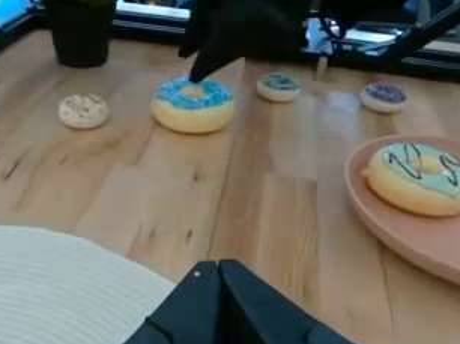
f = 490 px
If the photo is trimmed a little at a time from the bottom, which of the mint-iced donut @ (x=194, y=107) or the small cream donut @ (x=415, y=173) gets cut off first?
A: the small cream donut B: the mint-iced donut

A

If the image were mirrored left to right before planning, on which side, left or right, would the small cream donut @ (x=415, y=173) appear?
A: right B: left

B

To widen the gap between the small cream donut @ (x=415, y=173) and the mint-iced donut @ (x=194, y=107), which way in the picture should the small cream donut @ (x=415, y=173) be slid, right or left?
A: right B: left

A

